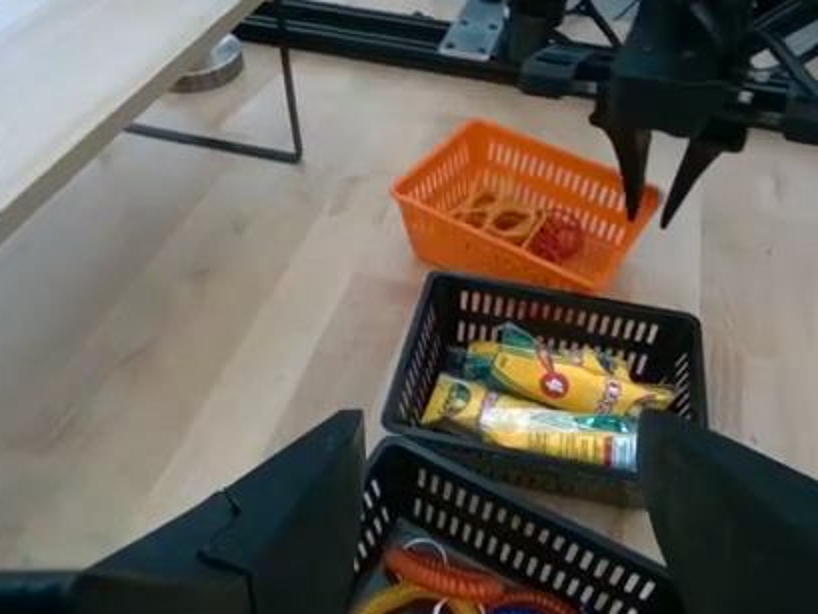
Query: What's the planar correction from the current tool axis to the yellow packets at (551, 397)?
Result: 4.8cm right and 9.9cm down.
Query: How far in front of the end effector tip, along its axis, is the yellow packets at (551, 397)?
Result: 21.0cm.
